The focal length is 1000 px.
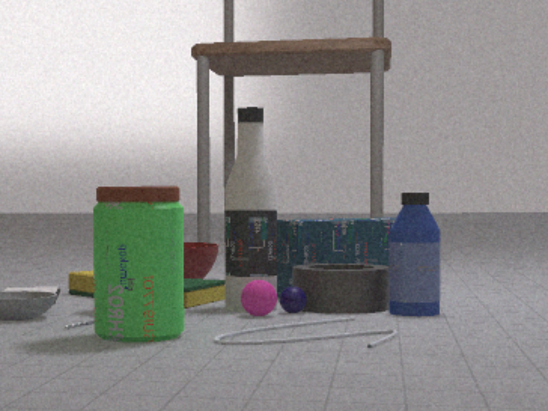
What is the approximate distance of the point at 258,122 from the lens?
1.14m

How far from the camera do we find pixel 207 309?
115.0cm

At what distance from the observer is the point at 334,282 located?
3.650 ft

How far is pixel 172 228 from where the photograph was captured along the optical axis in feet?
2.98

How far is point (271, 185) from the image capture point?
3.724 ft

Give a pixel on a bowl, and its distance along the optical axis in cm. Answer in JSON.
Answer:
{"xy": [15, 307], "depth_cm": 102.1}

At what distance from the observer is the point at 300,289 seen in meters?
1.11

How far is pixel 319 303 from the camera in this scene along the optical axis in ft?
3.67

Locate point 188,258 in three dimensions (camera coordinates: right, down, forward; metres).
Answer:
(-0.114, 0.071, 1.332)

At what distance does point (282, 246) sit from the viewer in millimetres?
1263

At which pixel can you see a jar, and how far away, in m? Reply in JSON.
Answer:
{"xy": [139, 264], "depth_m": 0.891}

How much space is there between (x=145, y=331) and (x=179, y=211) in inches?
4.55

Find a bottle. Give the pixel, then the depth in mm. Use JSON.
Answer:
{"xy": [249, 213], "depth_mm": 1121}

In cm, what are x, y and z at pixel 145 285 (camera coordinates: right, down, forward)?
(-11.6, 7.2, 89.2)
